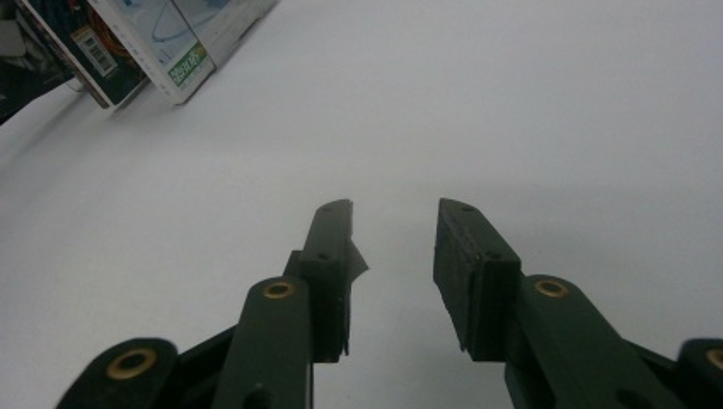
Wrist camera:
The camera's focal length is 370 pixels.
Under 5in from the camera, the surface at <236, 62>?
No.
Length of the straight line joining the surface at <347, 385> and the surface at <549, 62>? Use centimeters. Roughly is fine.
I'd say 19cm.
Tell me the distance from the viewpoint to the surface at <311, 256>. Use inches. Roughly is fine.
I'd estimate 3in.
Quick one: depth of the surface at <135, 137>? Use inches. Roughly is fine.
About 12in from the camera.
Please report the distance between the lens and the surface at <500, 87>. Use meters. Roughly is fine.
The camera is 0.20m from the surface at <500, 87>.
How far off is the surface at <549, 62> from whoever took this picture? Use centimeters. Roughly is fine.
The depth is 20cm.
